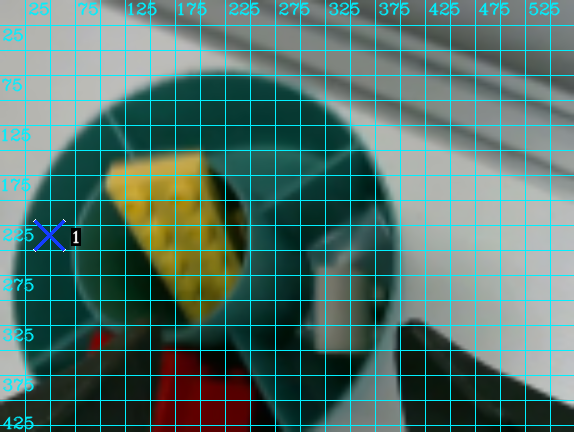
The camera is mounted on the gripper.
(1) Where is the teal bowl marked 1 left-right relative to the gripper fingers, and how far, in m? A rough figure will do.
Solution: 0.09 m to the left
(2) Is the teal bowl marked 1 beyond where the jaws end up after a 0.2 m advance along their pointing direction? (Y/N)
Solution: N
